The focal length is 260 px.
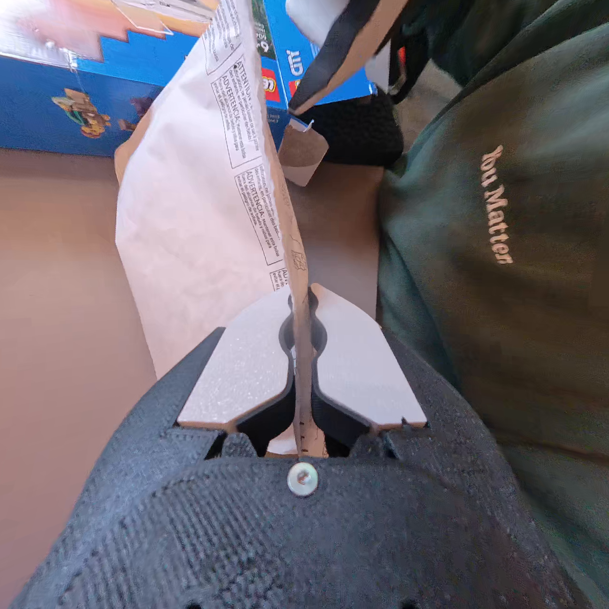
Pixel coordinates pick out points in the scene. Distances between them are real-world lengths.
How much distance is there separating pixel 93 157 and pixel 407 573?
0.319 m

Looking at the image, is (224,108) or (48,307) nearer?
(224,108)

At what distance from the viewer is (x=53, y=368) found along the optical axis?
0.604 ft

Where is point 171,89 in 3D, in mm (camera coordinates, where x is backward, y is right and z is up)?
(-152, -79, 128)

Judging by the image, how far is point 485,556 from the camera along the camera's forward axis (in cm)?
4.1

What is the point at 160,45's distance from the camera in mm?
182

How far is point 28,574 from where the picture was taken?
0.160m

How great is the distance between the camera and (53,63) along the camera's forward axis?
0.505 feet

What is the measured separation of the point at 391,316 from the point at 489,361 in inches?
4.27

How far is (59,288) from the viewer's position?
0.195 meters

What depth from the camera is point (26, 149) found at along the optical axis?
203 mm

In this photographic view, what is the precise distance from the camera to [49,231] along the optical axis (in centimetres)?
19.9

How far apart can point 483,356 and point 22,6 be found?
1.374 ft

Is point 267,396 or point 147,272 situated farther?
point 147,272

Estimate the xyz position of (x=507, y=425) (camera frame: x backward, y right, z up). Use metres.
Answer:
(-0.238, 0.190, -0.113)

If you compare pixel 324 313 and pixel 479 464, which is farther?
pixel 324 313

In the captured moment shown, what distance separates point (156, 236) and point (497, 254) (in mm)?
284
